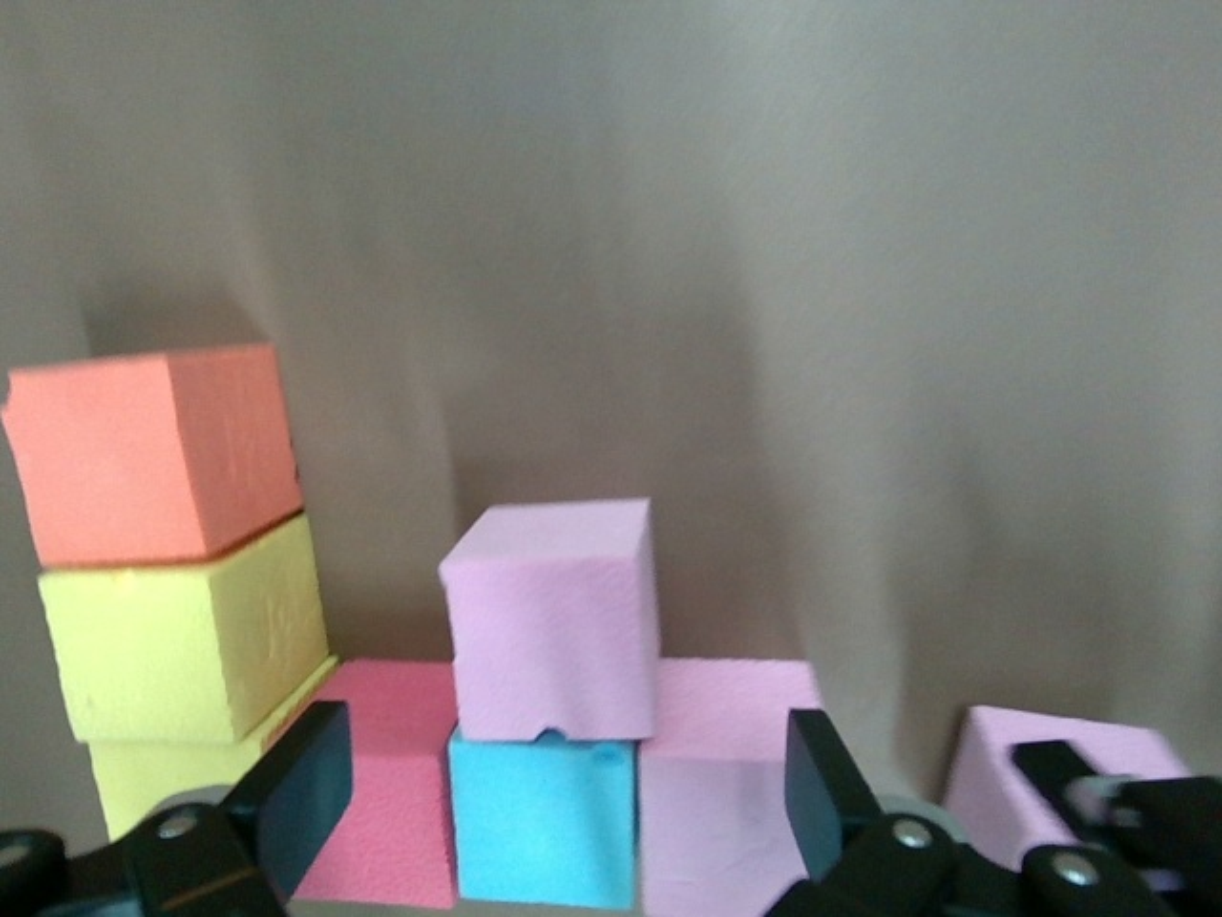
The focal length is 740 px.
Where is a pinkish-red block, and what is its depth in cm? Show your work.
Position in the image: (155, 457)
Opposite edges: (137, 355), (164, 560)
Size in pixels = √((164 - 137)² + (560 - 355)²) = 207 px
Actual size ≈ 6.2 cm
Distance from the camera = focal length × actual size / size in pixels = 740 × 6.2 / 207 = 22.2 cm
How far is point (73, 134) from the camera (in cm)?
25.9
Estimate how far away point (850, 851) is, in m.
0.101
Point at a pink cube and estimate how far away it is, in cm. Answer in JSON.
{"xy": [548, 583], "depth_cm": 21.0}
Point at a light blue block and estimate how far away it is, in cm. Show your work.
Position in the image: (545, 807)
Opposite edges: (455, 818), (635, 821)
Size in pixels = √((635 - 455)² + (821 - 818)²) = 180 px
Actual size ≈ 5.7 cm
Distance from the camera = focal length × actual size / size in pixels = 740 × 5.7 / 180 = 23.4 cm
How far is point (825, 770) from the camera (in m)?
0.124
